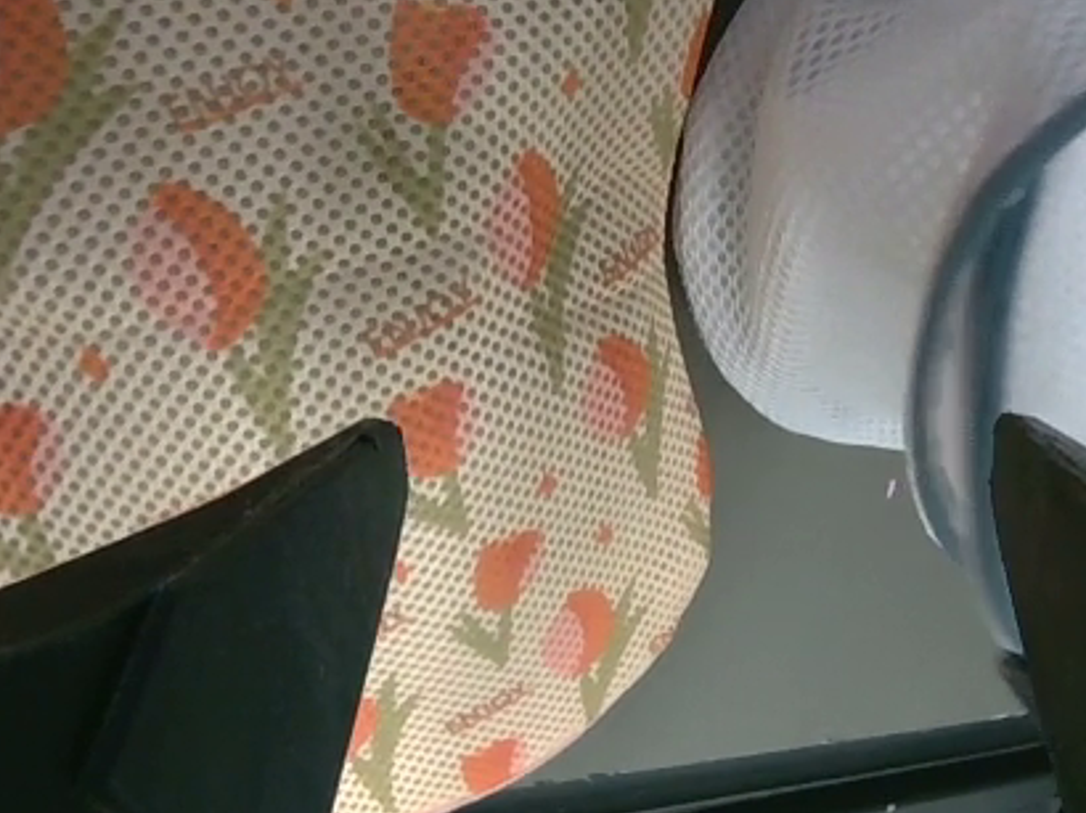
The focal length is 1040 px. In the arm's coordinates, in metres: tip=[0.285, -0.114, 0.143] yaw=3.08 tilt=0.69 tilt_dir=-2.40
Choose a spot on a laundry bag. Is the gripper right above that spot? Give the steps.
Laundry bag: pixel (1005, 146)
Spot straight below the gripper: (509, 278)
Error right in the picture ~ 0.077 m
Error up in the picture ~ 0.029 m
Picture right, in the arm's axes = (cos(yaw), sin(yaw)) = (cos(3.08), sin(3.08)) = (-0.998, 0.062)
Picture up, in the arm's axes = (-sin(yaw), cos(yaw)) = (-0.062, -0.998)
Move = error right * picture right + error up * picture up = 0.077 * (-0.998, 0.062) + 0.029 * (-0.062, -0.998) = (-0.079, -0.024) m
Goal = tip + move = (0.285, -0.114) + (-0.079, -0.024) = (0.206, -0.138) m
Distance to move = sqrt((-0.079)**2 + (-0.024)**2) = 0.083 m
Lined up (within 0.02 m)? 0.083 >= 0.02, so no
